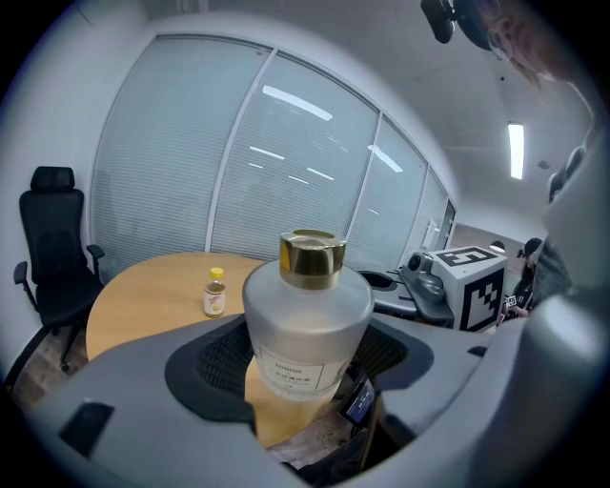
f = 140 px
Which one is deeper in the image, the spot at 368,180 or the spot at 403,226?
spot at 403,226
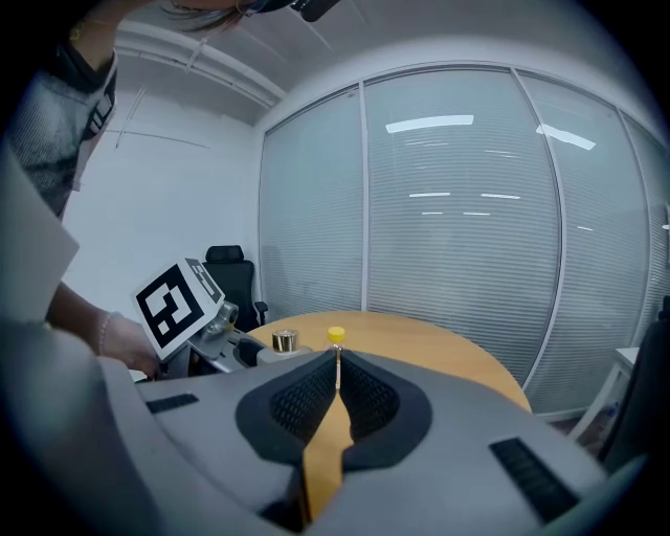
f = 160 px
Which one is deeper in the image, the spot at 349,290 or the spot at 476,219?
spot at 349,290
